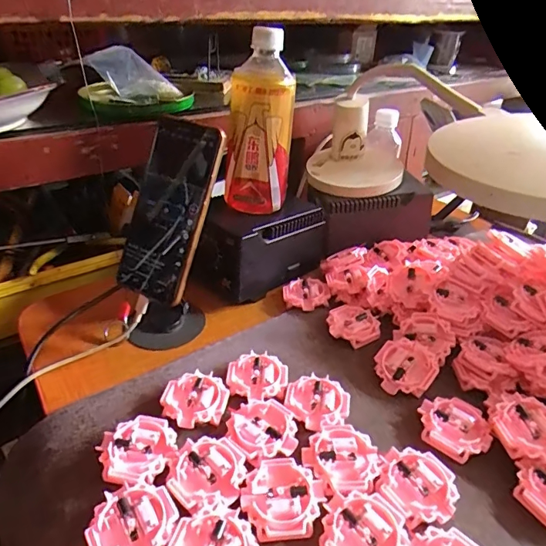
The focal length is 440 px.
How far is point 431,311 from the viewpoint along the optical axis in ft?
1.437

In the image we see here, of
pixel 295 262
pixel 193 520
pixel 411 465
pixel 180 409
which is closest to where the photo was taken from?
pixel 193 520

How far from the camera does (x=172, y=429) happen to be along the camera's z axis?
33.7cm

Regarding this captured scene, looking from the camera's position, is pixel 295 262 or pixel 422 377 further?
pixel 295 262

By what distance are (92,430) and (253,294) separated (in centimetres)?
21.8

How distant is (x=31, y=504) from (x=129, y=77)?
0.460m

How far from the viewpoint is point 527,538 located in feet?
0.970

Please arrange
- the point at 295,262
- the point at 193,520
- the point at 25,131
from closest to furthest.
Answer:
1. the point at 193,520
2. the point at 25,131
3. the point at 295,262

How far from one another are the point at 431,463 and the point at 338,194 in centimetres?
34.5

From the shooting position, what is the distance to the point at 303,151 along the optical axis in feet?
2.127

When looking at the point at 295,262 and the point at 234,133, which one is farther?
the point at 295,262

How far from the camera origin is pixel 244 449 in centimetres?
32.6

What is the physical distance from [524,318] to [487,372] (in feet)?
0.226

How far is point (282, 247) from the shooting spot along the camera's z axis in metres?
0.506

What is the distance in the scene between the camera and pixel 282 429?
340mm

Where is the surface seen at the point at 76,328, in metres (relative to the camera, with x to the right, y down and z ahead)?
(-0.200, 0.057, 0.452)

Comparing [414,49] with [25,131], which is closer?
[25,131]

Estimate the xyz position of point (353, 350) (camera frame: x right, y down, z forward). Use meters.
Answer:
(0.080, 0.077, 0.441)

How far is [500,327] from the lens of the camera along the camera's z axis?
0.420m

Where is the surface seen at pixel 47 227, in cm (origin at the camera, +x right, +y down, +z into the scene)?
(-32.1, -6.4, 63.0)

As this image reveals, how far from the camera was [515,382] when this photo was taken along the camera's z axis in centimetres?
39.7

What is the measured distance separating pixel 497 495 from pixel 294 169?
1.579 feet

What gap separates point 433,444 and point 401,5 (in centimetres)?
62.3
